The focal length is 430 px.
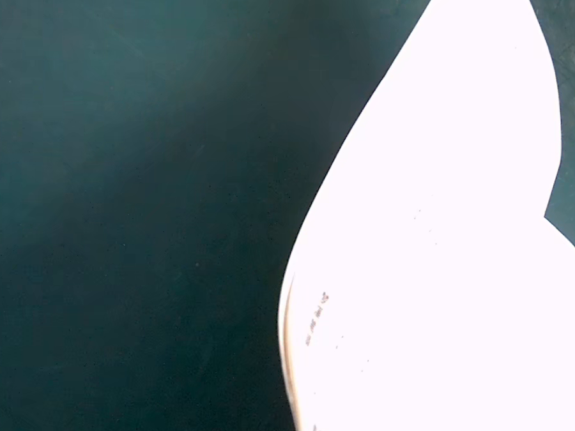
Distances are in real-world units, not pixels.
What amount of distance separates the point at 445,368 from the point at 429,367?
0.041 feet

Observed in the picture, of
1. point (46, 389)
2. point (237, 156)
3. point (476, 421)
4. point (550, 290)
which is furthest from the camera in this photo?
point (550, 290)

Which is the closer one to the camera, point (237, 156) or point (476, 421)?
point (237, 156)

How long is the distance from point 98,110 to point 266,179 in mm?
54

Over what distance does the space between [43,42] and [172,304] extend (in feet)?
0.252

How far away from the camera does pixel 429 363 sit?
0.487 ft

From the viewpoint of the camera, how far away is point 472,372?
16.9 cm

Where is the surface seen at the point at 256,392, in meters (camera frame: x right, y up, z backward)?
(-0.009, -0.052, -0.139)

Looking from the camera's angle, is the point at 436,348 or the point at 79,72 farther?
the point at 436,348

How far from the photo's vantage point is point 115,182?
0.415 feet

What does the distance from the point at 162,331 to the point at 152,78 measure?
0.232ft

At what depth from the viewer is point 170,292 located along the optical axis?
0.427 feet

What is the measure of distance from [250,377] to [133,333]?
38 mm

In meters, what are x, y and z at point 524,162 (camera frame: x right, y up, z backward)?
(0.108, 0.022, -0.184)

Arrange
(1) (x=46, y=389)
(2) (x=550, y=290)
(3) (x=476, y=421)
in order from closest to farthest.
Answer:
(1) (x=46, y=389)
(3) (x=476, y=421)
(2) (x=550, y=290)

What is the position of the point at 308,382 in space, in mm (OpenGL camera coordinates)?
(5, -35, -99)

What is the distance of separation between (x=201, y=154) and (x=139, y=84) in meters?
0.026

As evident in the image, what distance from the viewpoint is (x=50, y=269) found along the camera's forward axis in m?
0.118

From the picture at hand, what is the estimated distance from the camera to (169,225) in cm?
13.2

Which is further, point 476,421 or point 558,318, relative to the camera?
point 558,318

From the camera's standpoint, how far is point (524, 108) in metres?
0.184

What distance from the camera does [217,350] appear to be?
135 millimetres

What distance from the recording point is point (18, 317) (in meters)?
0.114
